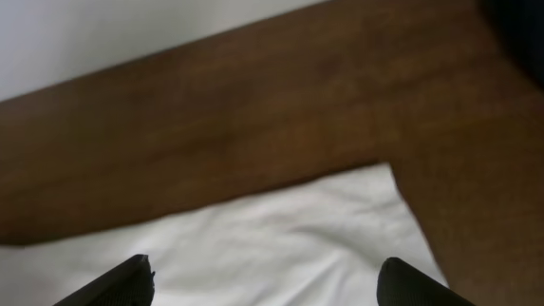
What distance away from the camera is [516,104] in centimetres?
23.0

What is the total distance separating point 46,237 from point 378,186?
0.951 feet

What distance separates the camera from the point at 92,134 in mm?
292

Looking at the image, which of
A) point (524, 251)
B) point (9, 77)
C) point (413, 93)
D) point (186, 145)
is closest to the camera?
point (524, 251)

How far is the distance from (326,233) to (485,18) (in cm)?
21.6

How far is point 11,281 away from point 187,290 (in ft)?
0.548

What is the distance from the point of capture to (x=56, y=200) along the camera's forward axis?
0.278 m

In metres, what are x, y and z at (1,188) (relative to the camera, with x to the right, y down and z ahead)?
(-0.266, 0.035, 0.294)

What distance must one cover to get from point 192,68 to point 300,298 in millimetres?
221

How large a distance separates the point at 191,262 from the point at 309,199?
0.104 meters

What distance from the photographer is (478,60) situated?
0.244 meters

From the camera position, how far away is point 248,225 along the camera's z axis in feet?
0.779

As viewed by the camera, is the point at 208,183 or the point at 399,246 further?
the point at 208,183

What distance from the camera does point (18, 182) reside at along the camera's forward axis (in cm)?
29.1

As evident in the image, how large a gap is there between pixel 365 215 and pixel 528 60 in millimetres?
170

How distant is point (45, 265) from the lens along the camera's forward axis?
26.0cm

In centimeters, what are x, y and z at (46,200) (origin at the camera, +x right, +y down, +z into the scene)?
(-21.0, 4.5, 28.0)

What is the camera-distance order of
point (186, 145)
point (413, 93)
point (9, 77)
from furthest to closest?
1. point (9, 77)
2. point (186, 145)
3. point (413, 93)

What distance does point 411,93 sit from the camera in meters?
0.246

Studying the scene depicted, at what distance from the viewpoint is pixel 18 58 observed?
28.5cm

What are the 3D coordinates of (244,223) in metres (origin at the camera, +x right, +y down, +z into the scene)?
(-0.021, 0.055, 0.238)

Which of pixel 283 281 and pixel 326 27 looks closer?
pixel 283 281
